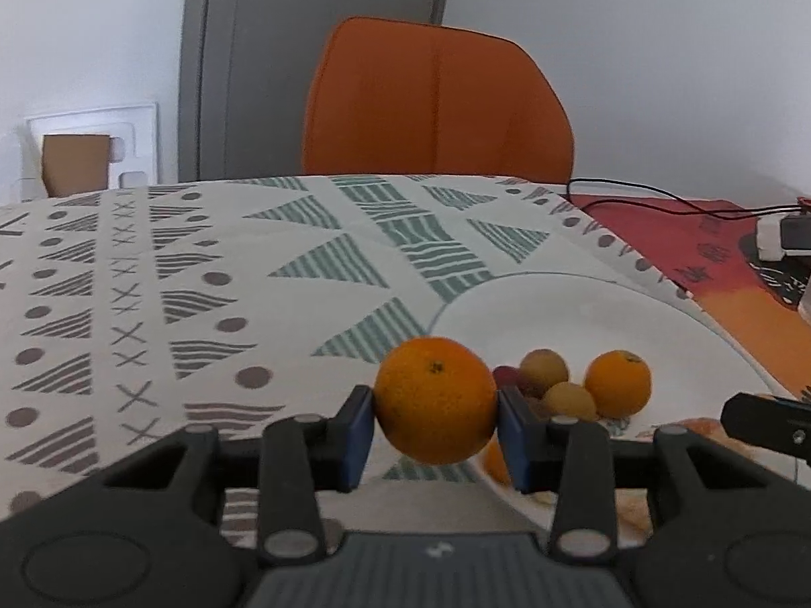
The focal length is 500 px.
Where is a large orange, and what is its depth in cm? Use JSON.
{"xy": [434, 393], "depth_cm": 12.7}
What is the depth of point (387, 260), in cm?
35.4
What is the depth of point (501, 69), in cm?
77.0
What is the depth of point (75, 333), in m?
0.22
